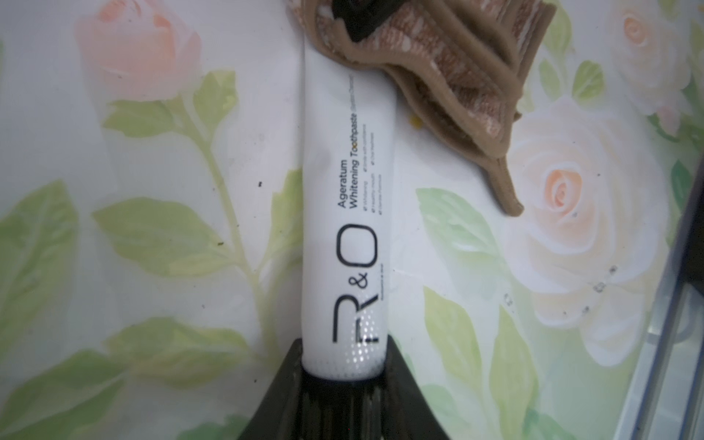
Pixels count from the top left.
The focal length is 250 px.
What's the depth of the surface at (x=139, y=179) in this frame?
0.093 m
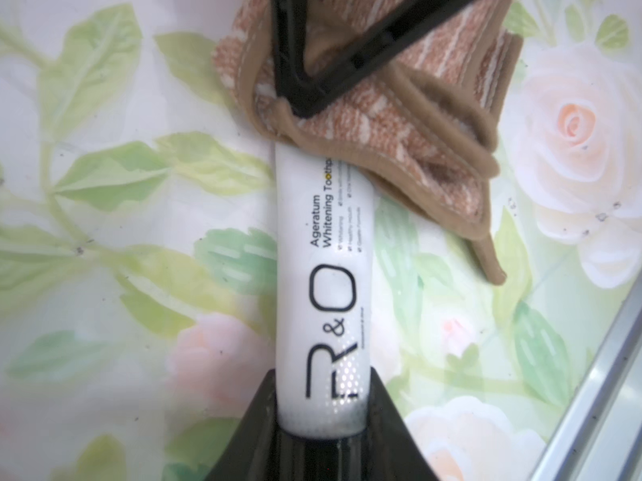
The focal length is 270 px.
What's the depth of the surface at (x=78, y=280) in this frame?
0.091 m
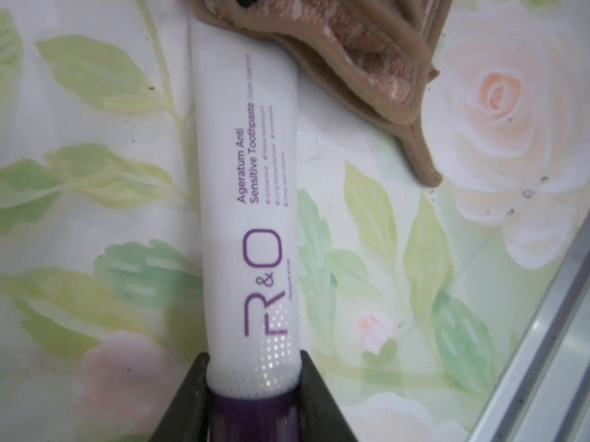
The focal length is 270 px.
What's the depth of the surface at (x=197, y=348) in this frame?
0.096 m
